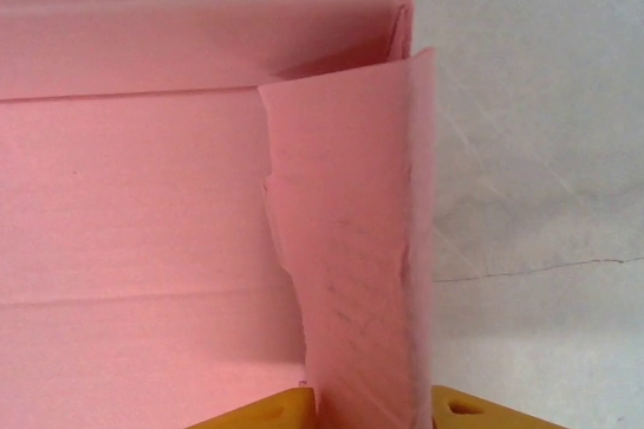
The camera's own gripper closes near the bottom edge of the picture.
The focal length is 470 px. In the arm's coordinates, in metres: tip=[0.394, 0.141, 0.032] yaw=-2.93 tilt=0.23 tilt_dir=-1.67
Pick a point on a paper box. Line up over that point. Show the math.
Paper box: at (210, 118)
Spot straight below the gripper: (365, 413)
Gap right in the picture ≈ -0.030 m
Gap up in the picture ≈ 0.057 m
Picture right, in the arm's axes = (cos(yaw), sin(yaw)) = (cos(-2.93), sin(-2.93)) = (-0.978, -0.210)
Picture up, in the arm's axes = (-sin(yaw), cos(yaw)) = (0.210, -0.978)
Move = gap right × picture right + gap up × picture up = -0.030 × (-0.978, -0.210) + 0.057 × (0.210, -0.978) = (0.041, -0.049) m
Goal = tip + move = (0.394, 0.141) + (0.041, -0.049) = (0.435, 0.092) m
Length of the move = √(0.041² + (-0.049)²) = 0.064 m
Lined up to begin with (within 0.02 m)? 0.064 ≥ 0.02, so no
